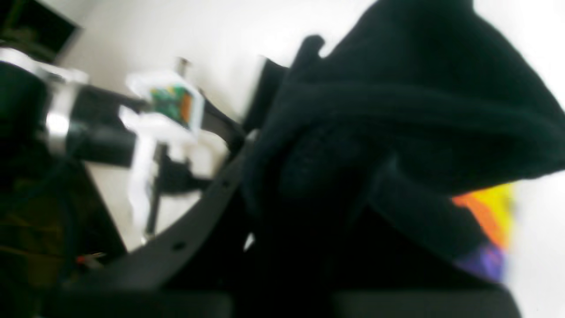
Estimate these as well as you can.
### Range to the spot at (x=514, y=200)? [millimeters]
Maybe 180 mm.

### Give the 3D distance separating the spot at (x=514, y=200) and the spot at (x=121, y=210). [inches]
Roughly 18.0 in in a straight line.

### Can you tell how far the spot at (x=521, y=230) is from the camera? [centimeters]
Roughly 17.5 cm from the viewpoint.

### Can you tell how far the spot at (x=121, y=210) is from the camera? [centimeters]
It's about 36.2 cm away.

